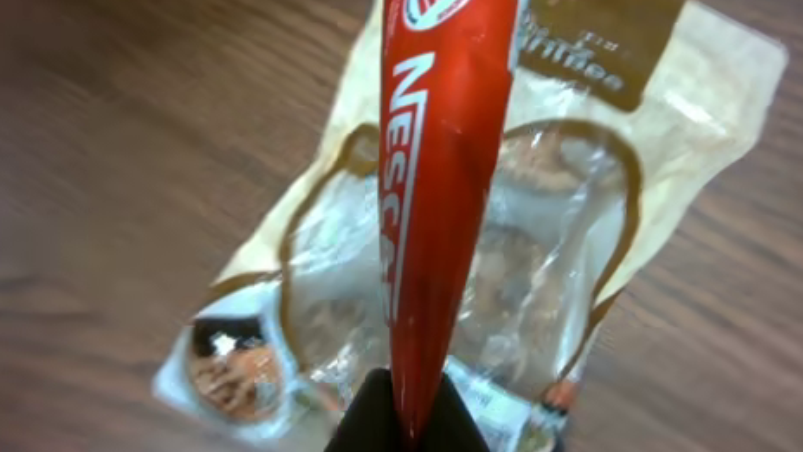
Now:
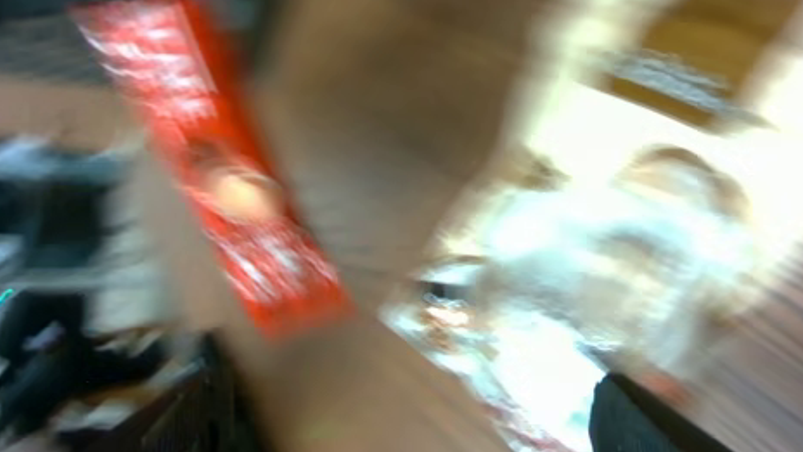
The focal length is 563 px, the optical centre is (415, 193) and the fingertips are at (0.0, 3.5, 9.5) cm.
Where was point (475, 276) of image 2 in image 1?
[270, 298]
